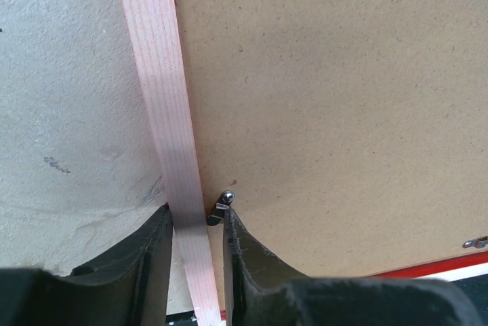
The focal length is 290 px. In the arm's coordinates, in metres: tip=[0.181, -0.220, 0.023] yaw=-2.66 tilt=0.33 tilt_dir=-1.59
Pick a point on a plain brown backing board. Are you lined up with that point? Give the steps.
Plain brown backing board: at (342, 88)
Going straight down, the gripper lands at: (197, 206)
Offset right in the picture ≈ 0.070 m
Offset up in the picture ≈ 0.059 m
Picture right, in the arm's axes = (cos(yaw), sin(yaw)) = (cos(-2.66), sin(-2.66)) = (-0.886, -0.463)
Picture up, in the arm's axes = (-sin(yaw), cos(yaw)) = (0.463, -0.886)
Move = offset right × picture right + offset up × picture up = 0.070 × (-0.886, -0.463) + 0.059 × (0.463, -0.886) = (-0.035, -0.085) m
Goal = tip + move = (0.181, -0.220) + (-0.035, -0.085) = (0.146, -0.305) m
Distance to move = √((-0.035)² + (-0.085)²) = 0.092 m
Lined up (within 0.02 m)? 0.092 ≥ 0.02, so no
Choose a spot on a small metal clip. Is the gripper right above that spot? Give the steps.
Small metal clip: at (478, 242)
Going straight down, the gripper lands at: (197, 206)
Offset right in the picture ≈ 0.229 m
Offset up in the picture ≈ -0.073 m
Picture right, in the arm's axes = (cos(yaw), sin(yaw)) = (cos(-2.66), sin(-2.66)) = (-0.886, -0.463)
Picture up, in the arm's axes = (-sin(yaw), cos(yaw)) = (0.463, -0.886)
Move = offset right × picture right + offset up × picture up = 0.229 × (-0.886, -0.463) + (-0.073) × (0.463, -0.886) = (-0.237, -0.041) m
Goal = tip + move = (0.181, -0.220) + (-0.237, -0.041) = (-0.056, -0.261) m
Distance to move = √((-0.237)² + (-0.041)²) = 0.241 m
Lined up (within 0.02 m)? 0.241 ≥ 0.02, so no
